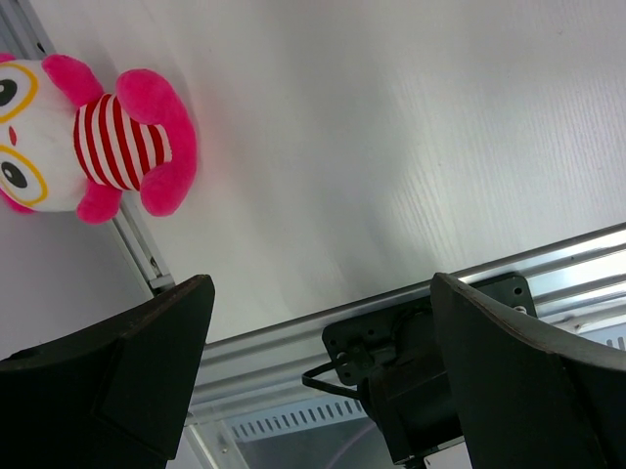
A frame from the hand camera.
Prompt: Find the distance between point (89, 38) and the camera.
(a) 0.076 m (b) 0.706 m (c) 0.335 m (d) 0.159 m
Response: (c)

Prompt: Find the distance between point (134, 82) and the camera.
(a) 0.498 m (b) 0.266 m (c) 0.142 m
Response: (b)

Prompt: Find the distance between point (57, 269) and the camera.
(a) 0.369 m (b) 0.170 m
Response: (a)

